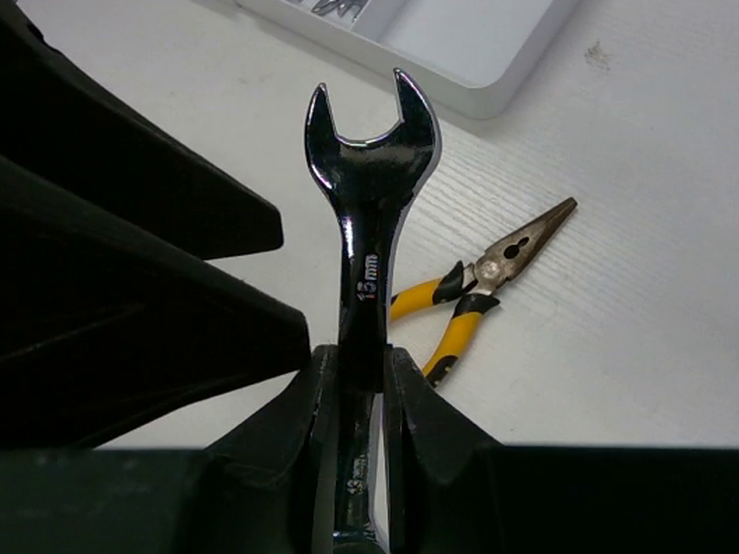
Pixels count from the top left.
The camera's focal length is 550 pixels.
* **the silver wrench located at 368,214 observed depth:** 13.2 cm.
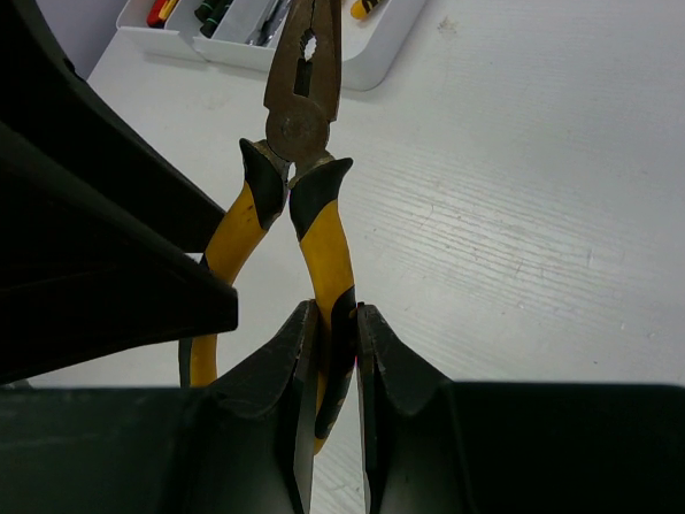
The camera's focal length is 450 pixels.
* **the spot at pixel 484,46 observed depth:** 32.0 cm.
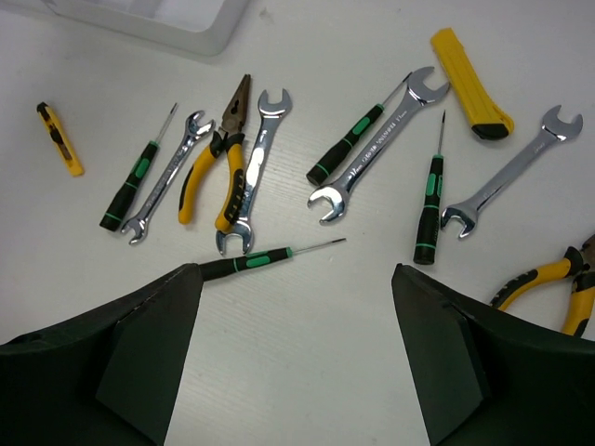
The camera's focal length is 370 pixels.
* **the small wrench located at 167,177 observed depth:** 35.9 cm.
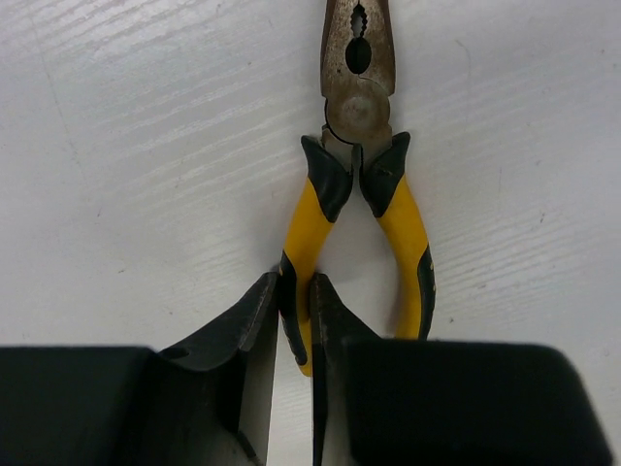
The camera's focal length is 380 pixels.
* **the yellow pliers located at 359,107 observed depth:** 10.7 cm.
